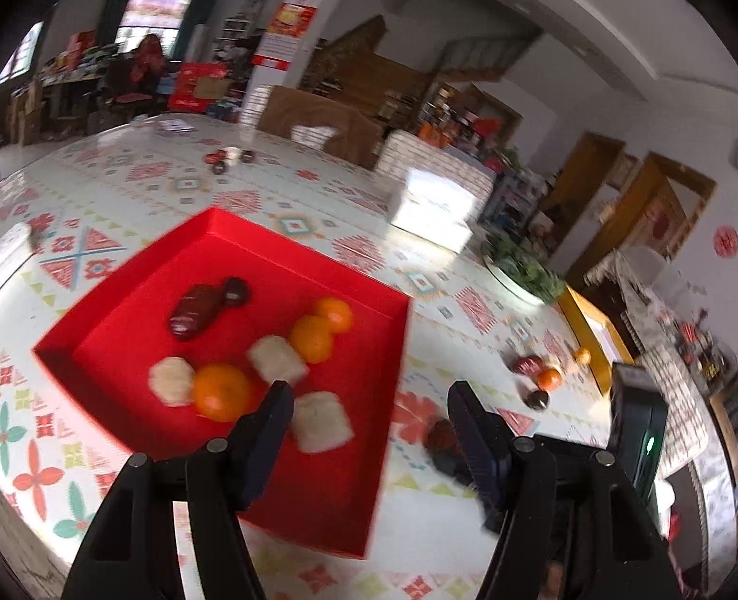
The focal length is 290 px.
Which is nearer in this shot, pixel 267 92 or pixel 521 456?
pixel 521 456

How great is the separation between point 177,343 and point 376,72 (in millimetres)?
4374

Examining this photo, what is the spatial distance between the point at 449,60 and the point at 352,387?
16.746 ft

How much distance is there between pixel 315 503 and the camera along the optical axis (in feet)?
0.47

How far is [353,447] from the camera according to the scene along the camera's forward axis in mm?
185

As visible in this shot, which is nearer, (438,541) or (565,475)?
(565,475)

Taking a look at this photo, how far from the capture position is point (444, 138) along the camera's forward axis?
2.48 metres

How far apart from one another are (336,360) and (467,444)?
0.532 ft

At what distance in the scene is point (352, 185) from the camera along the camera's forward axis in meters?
0.57

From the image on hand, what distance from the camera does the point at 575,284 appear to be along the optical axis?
2401 mm

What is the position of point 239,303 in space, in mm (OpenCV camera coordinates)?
(-105, 3, 222)

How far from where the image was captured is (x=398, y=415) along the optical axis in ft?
0.73

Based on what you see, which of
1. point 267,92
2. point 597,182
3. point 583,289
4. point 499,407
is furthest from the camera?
point 597,182

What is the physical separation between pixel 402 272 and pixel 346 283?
0.12 metres

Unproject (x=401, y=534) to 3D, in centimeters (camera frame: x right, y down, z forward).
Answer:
(2.1, 15.5, 14.8)

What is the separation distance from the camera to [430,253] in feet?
1.56

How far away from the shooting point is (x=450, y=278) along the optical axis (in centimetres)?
44.1

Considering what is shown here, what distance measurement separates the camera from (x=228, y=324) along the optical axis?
8.53 inches

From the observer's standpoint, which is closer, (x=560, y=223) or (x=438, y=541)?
(x=438, y=541)

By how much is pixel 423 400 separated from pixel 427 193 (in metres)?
0.37

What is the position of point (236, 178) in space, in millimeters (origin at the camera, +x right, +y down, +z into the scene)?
(-213, -197, 411)

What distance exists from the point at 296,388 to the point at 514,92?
17.222ft

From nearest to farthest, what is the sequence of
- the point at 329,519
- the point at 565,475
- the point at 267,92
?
the point at 565,475 → the point at 329,519 → the point at 267,92
